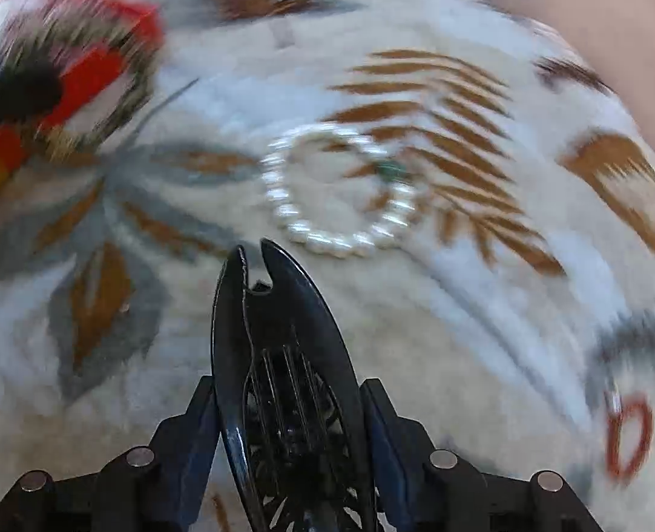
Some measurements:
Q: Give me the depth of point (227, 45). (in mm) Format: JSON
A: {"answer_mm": 192}
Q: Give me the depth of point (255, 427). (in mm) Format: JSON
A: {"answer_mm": 99}
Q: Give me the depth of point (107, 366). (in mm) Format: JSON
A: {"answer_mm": 125}
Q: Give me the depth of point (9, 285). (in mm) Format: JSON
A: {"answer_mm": 127}
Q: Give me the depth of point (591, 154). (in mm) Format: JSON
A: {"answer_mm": 203}
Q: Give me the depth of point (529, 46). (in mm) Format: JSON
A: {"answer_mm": 252}
